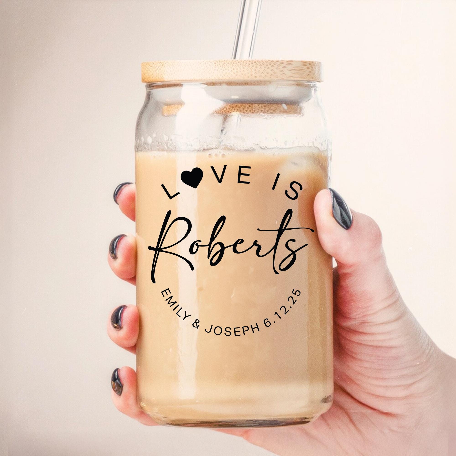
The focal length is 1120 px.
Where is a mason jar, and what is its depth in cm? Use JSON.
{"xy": [233, 243], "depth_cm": 42.5}
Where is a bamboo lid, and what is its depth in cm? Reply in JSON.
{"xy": [229, 70], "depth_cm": 42.6}
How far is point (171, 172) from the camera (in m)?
0.434
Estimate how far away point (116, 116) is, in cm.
51.2
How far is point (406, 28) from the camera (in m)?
0.521
